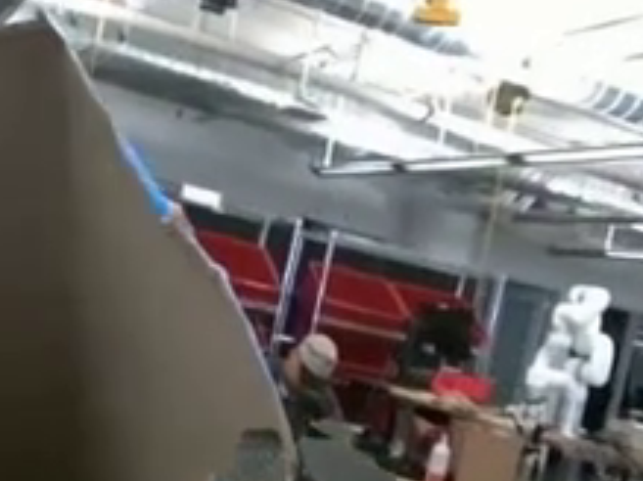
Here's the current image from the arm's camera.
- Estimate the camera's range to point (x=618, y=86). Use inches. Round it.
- 207 inches
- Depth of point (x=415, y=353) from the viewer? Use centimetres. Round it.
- 490 centimetres
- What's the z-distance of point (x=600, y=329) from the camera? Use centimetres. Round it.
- 379 centimetres
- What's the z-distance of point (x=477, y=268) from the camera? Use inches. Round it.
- 217 inches
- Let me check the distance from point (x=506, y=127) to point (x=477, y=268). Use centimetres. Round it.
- 79 centimetres
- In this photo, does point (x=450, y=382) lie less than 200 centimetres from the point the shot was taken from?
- No
